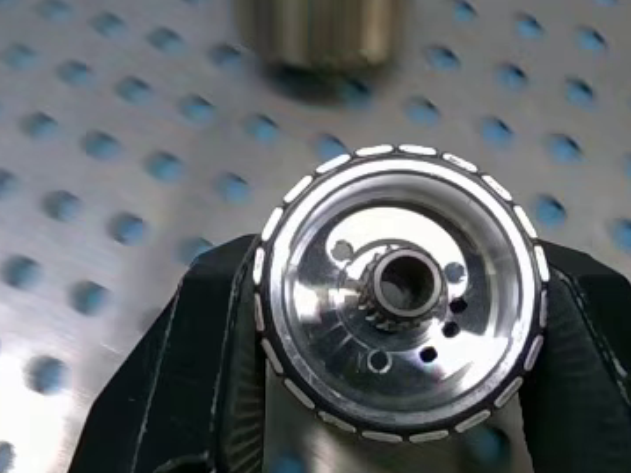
Depth estimate for the shiny ribbed metal roller at (403, 273), please. Answer in a sentence.
Answer:
From where the picture was taken, the shiny ribbed metal roller at (403, 273) is about 8.7 centimetres away.
Set the gripper width for the shiny ribbed metal roller at (403, 273): how wide is it? Answer in a sentence.
Answer:
Measured across, the shiny ribbed metal roller at (403, 273) comes to 3.6 centimetres.
